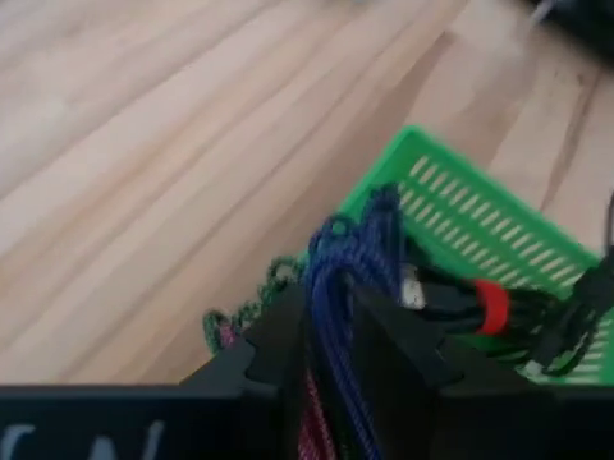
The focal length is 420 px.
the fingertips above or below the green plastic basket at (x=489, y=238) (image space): Below
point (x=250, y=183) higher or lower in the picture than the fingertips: Higher
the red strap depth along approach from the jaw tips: 8.6 cm
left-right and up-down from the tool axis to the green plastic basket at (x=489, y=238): Right 10.1 cm; down 2.8 cm
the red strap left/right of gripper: Right
